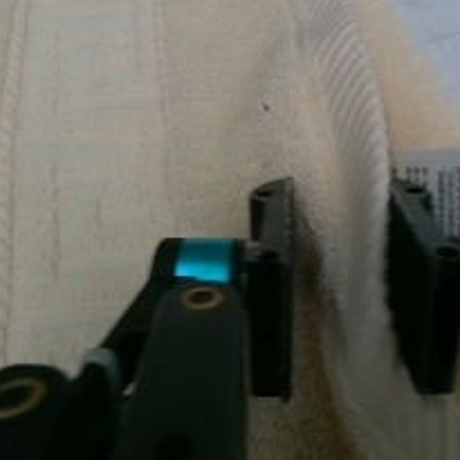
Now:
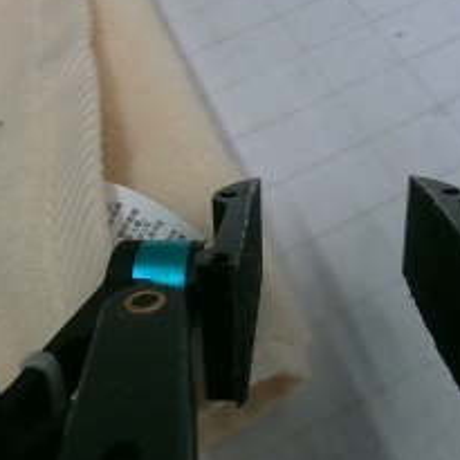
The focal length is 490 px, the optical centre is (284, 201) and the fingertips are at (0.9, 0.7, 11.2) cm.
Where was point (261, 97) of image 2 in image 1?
out of view
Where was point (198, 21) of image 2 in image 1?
[412, 14]
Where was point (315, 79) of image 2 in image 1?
out of view
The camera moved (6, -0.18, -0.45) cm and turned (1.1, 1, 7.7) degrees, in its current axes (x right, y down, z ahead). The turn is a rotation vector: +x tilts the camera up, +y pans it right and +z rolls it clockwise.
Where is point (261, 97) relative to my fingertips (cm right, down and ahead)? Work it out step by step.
In image 1: out of view, so can't triangulate
Depth ≈ 14.7 cm
Right of the camera = (x − centre x) × depth / focal length = (261 − 284) × 14.7 / 490 = -0.7 cm
Down from the camera = (y − centre y) × depth / focal length = (97 − 201) × 14.7 / 490 = -3.1 cm
Offset = (right, down, depth) − fingertips = (-0.7, -3.1, 14.7) − (0.9, 0.7, 11.2) = (-1.6, -3.8, 3.5) cm
Between the fingers? no
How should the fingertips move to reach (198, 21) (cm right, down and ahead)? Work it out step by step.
In image 1: (412, 14)
Lens distortion: small
With the camera's turn undone = (412, 14) rotated by (-1.1, -1, -7.7) degrees = (377, 11)
Shift in x = 377 − 198 = 179 px
Pixels from centre = 377 − 284 = 93 px
Depth = (focal length × move right − pixels from centre × move ahead) / shift = (490 × 6 − 93 × (-0.45)) / 179 = (2940 − (-41.85)) / 179 = 2981.85 / 179 = 16.7 cm
Right of the camera = (x − centre x) × depth / focal length = (198 − 284) × 16.7 / 490 = -2.9 cm
Down from the camera = (y − centre y) × depth / focal length = (21 − 201) × 16.7 / 490 = -6.1 cm
Offset = (right, down, depth) − fingertips = (-2.9, -6.1, 16.7) − (0.9, 0.7, 11.2) = (-3.8, -6.8, 5.5) cm
Between the fingers? no
